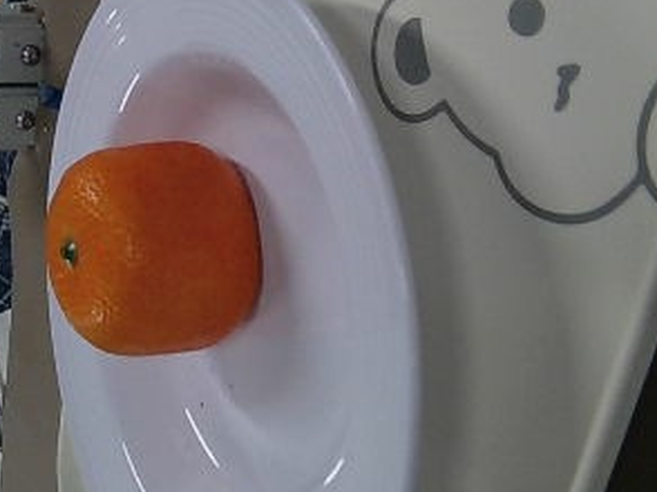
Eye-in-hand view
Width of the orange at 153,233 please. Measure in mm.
Best guess: 68 mm.
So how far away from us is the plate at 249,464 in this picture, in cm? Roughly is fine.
35 cm.
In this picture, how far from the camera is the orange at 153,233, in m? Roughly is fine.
That's 0.31 m.
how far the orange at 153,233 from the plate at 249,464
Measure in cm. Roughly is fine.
It comes to 9 cm.
